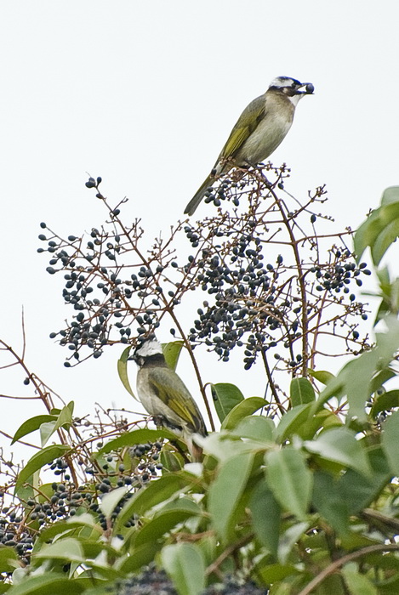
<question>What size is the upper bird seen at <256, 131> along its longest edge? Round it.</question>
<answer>Roughly 0.2 metres</answer>
